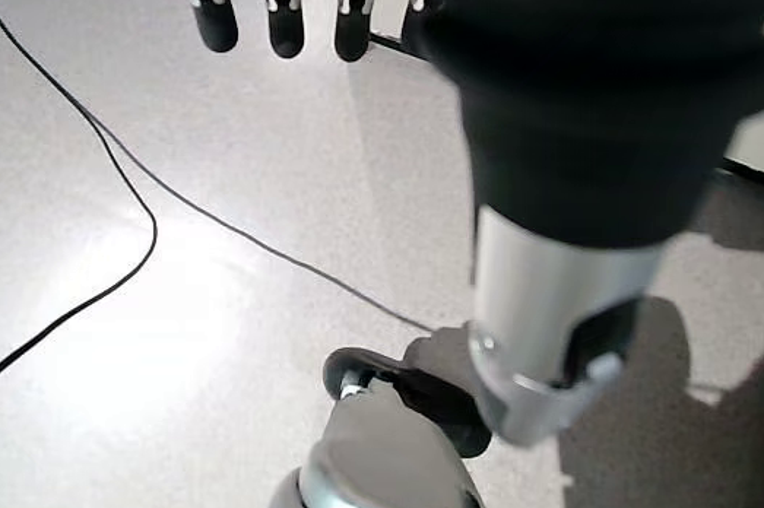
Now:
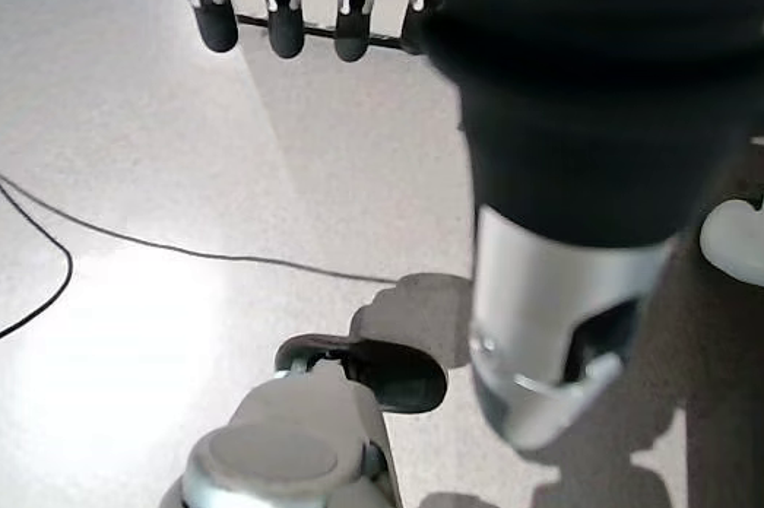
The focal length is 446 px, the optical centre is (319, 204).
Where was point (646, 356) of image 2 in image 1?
[705, 455]
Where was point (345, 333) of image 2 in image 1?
[398, 357]
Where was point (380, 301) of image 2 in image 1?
[439, 337]
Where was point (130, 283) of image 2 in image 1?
[202, 258]
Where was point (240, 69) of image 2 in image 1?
[344, 76]
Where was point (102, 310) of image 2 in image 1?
[173, 277]
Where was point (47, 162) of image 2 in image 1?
[151, 129]
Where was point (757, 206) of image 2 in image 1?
out of view
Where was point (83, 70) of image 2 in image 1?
[200, 50]
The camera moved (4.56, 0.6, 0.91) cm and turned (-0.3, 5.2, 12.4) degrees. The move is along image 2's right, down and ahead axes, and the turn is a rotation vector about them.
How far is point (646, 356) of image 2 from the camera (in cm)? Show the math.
Same point in image 1: (705, 455)
Lens distortion: too large to triangulate
Depth by eye: about 51.1 cm
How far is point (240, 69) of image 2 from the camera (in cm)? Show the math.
Same point in image 1: (344, 76)
Lens distortion: small
With the camera's turn undone = (344, 76) rotated by (0.3, -5.2, -12.4) degrees = (275, 75)
Parallax in x = 275 - 240 = 35 px
Pixels from centre = 275 - 319 = -44 px
Depth = (focal length * move right - pixels from centre * move ahead) / parallax = (446 * 4.56 - (-44) * 0.91) / 35 = (2033.76 - (-40.04)) / 35 = 2073.8 / 35 = 59.3 cm
